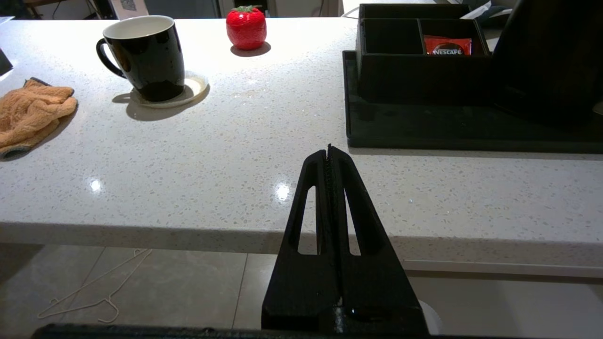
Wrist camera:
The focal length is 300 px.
1. Does the surface at (316, 76) appear deeper in the image than the black tray located at (423, 129)? (Y/N)
Y
2. How far does the large matte black plastic kettle located at (549, 57) sit from the black tray located at (423, 129)? Use cm.
15.4 cm
3. From the camera's point of view, is the large matte black plastic kettle located at (549, 57) or the surface at (460, 294) farther away?
the surface at (460, 294)
4. Please report the distance between the lens and the surface at (195, 55). Use cm.
55.1 cm
5. What's the distance to the surface at (34, 324) from the camera position? Use cm.
99.3 cm
6. Tell me the distance between the surface at (465, 298) and the surface at (316, 76). Use cm.
48.8 cm
7. Along the optical axis, what's the offset from the surface at (122, 313) to the surface at (95, 255)? Use cm.
16.3 cm
